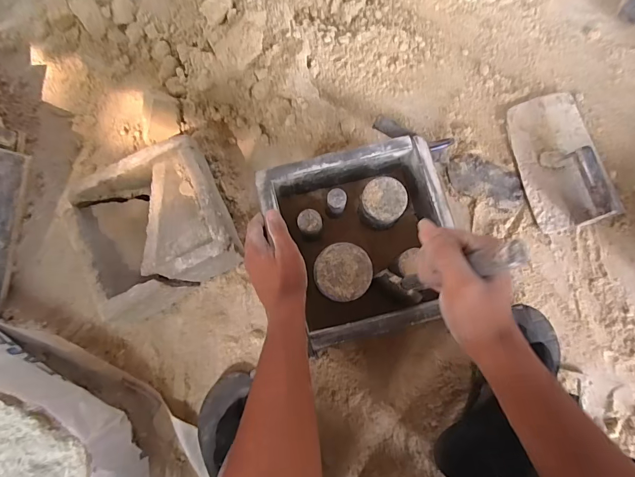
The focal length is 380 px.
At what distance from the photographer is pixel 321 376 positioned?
57.9 cm

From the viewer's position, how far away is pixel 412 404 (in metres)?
0.571

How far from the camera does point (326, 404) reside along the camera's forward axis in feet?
1.867

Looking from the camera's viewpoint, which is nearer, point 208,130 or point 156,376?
point 156,376

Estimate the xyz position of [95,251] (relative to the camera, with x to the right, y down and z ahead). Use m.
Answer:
(-0.313, 0.018, 0.532)

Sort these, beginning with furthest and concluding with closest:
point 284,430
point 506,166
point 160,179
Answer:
point 506,166, point 160,179, point 284,430

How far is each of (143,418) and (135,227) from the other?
0.288 meters

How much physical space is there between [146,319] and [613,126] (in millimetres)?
834

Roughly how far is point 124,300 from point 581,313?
26.53 inches

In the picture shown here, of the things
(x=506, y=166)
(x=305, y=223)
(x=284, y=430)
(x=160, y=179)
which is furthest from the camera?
(x=506, y=166)

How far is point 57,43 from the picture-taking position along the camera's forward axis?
27.37 inches

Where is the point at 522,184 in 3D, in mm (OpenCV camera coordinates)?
(334, -89, 617)

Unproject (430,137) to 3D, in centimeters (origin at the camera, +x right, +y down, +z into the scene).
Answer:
(19.3, -17.2, 64.5)

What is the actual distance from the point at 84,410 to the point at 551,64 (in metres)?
0.914

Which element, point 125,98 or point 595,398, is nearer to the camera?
point 595,398

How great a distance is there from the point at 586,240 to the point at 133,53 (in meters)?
0.835

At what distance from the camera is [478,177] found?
0.626 meters

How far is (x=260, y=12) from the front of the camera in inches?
23.16

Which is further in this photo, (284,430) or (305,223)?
(305,223)

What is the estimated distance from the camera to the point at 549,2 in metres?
0.706

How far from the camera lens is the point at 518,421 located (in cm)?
30.3

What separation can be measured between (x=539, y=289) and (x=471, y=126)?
288mm

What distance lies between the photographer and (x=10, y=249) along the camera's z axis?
581 mm
